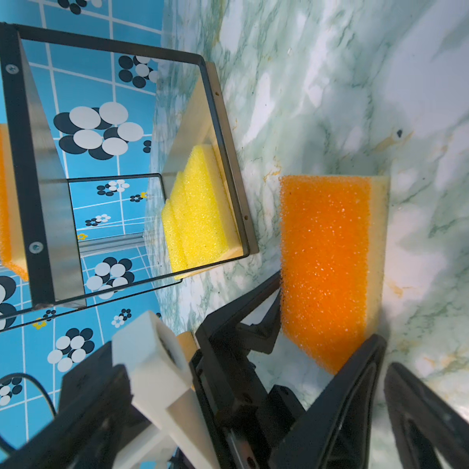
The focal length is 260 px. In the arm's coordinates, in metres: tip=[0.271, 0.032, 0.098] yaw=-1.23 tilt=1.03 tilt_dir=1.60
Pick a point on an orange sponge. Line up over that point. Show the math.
Orange sponge: at (335, 209)
Where the gripper would land: (396, 307)
Offset right in the picture ≈ -0.024 m
Offset up in the picture ≈ 0.050 m
Picture right, in the arm's axes = (cos(yaw), sin(yaw)) = (cos(-1.23), sin(-1.23)) = (0.334, -0.942)
Picture up, in the arm's axes = (-sin(yaw), cos(yaw)) = (0.942, 0.334)
Move = offset right × picture right + offset up × picture up = -0.024 × (0.334, -0.942) + 0.050 × (0.942, 0.334) = (0.039, 0.039) m
New position = tip + move = (0.271, 0.032) + (0.039, 0.039) = (0.310, 0.071) m
Length of the move = √(0.039² + 0.039²) = 0.055 m
Lined up to begin with (within 0.02 m)? 0.055 ≥ 0.02, so no
